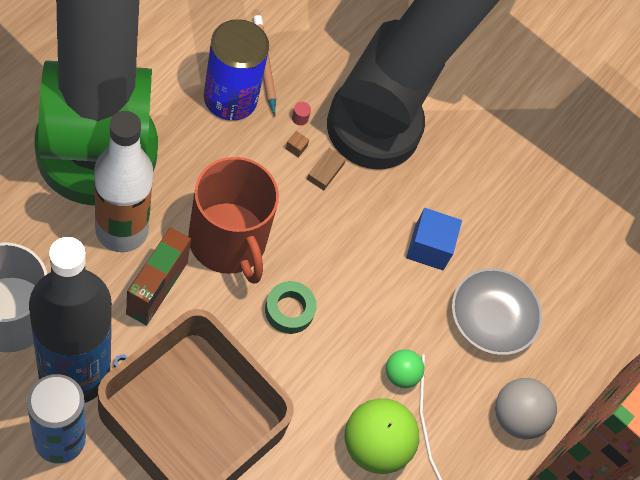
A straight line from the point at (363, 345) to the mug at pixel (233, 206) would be 0.7 ft long.
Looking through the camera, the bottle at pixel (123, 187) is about 4.1 ft away.
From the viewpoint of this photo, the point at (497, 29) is 5.2 ft away.
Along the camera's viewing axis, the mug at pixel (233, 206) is 4.6 ft out.
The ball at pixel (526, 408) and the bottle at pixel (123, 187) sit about 1.6 ft from each other.
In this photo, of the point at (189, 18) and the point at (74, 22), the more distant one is the point at (189, 18).
